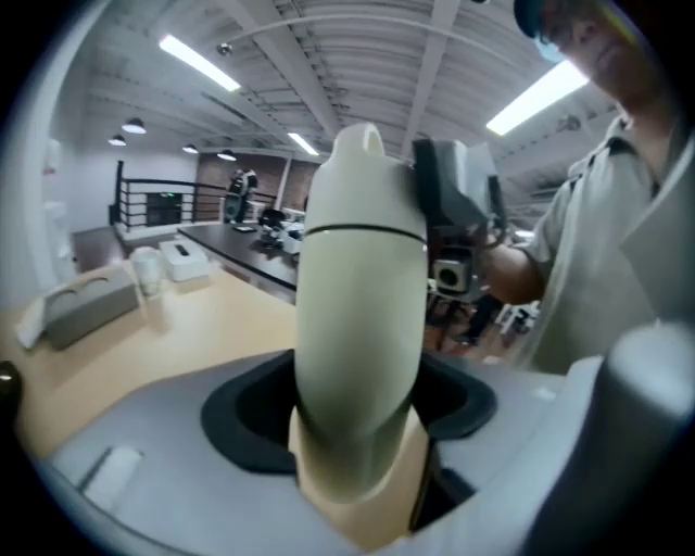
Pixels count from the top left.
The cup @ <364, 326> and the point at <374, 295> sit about 1.5 cm from each other.
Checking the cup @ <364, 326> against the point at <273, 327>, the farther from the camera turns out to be the point at <273, 327>.
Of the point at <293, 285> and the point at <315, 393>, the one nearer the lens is the point at <315, 393>.
